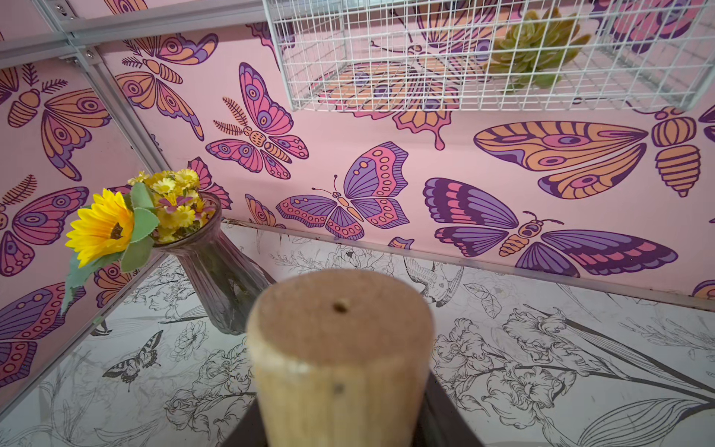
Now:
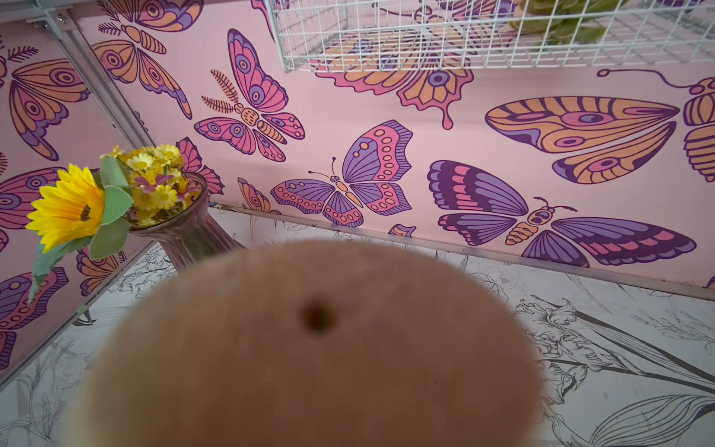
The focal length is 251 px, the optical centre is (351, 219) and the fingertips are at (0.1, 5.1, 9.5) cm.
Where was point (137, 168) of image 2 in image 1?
[162, 192]
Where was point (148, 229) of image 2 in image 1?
[169, 245]
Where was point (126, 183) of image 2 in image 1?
[152, 205]
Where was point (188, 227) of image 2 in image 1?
[203, 242]
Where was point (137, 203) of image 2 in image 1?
[161, 222]
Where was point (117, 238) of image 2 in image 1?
[143, 253]
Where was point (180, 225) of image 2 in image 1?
[196, 241]
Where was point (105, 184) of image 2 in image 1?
[135, 206]
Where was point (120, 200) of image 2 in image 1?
[148, 220]
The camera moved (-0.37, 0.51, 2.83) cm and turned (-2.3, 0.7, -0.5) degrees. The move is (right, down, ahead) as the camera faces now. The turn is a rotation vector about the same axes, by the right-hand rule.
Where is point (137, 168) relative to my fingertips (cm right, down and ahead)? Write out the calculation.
Same point in image 1: (162, 192)
Lens distortion: small
With the camera's turn undone = (162, 192) rotated by (2.3, -0.7, 0.5) degrees = (156, 180)
Parallax in x = 156 - 137 = 19 px
Pixels from centre = 156 - 351 = -195 px
Depth = (focal length × move right - pixels from centre × move ahead) / parallax = (251 × (-0.37) - (-195) × 2.83) / 19 = (-92.87 - (-551.85)) / 19 = 458.98 / 19 = 24.2 cm
Right of the camera ≈ -20.6 cm
Down from the camera ≈ -4.5 cm
From the fingertips = (right, down, depth) - fingertips = (-20.6, -4.5, 24.2) - (0.1, 5.1, 9.5) = (-20.7, -9.6, 14.7) cm
Between the fingers? no
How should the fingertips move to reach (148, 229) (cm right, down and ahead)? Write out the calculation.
Same point in image 1: (169, 245)
Lens distortion: small
With the camera's turn undone = (169, 245) rotated by (2.3, -0.7, 0.5) degrees = (165, 233)
Parallax in x = 165 - 148 = 17 px
Pixels from centre = 165 - 351 = -186 px
Depth = (focal length × move right - pixels from centre × move ahead) / parallax = (251 × (-0.37) - (-186) × 2.83) / 17 = (-92.87 - (-526.38)) / 17 = 433.51 / 17 = 25.5 cm
Right of the camera = (x - centre x) × depth / focal length = (148 - 351) × 25.5 / 251 = -20.6 cm
Down from the camera = (y - centre y) × depth / focal length = (229 - 219) × 25.5 / 251 = 1.0 cm
From the fingertips = (right, down, depth) - fingertips = (-20.6, 1.0, 25.5) - (0.1, 5.1, 9.5) = (-20.7, -4.1, 16.0) cm
Between the fingers? no
